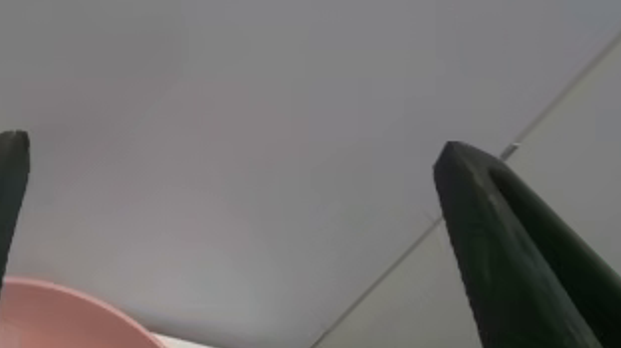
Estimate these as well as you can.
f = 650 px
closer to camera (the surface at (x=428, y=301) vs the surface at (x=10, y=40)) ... the surface at (x=10, y=40)
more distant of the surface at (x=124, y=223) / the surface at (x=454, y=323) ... the surface at (x=454, y=323)
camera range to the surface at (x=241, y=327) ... 382 mm
